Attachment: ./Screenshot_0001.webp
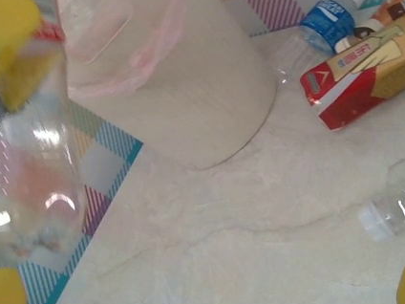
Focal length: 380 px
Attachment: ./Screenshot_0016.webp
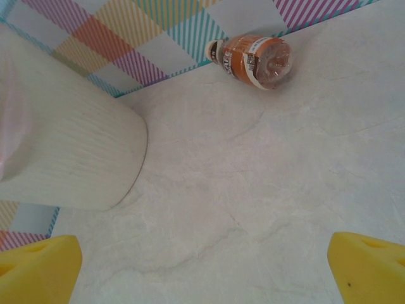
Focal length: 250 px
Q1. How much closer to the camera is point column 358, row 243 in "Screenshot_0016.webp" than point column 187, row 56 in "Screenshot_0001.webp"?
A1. 0.359 metres

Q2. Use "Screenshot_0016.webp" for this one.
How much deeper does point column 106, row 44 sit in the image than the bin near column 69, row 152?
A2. 0.125 metres

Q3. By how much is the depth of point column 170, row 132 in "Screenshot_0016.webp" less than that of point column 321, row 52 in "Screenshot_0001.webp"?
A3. 0.070 metres

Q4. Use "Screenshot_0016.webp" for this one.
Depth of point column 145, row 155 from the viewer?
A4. 0.456 metres

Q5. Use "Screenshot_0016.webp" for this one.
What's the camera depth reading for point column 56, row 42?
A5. 0.494 metres

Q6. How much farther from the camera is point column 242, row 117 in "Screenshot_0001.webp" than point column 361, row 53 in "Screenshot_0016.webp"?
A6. 0.254 metres

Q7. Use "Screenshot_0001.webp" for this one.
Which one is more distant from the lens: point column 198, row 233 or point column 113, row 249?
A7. point column 113, row 249

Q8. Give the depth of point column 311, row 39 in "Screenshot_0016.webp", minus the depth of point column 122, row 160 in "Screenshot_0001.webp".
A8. -0.503 metres

